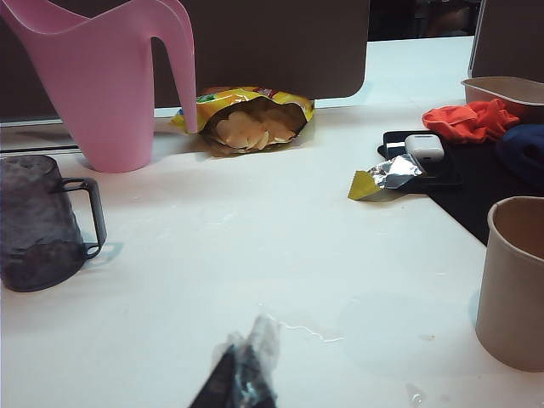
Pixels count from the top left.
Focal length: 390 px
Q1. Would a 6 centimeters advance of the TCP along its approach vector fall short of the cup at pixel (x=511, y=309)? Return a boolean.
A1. true

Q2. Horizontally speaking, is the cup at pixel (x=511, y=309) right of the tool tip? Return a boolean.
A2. true

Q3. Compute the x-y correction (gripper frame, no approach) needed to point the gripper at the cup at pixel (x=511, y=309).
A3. right 14.7 centimeters and down 9.5 centimeters

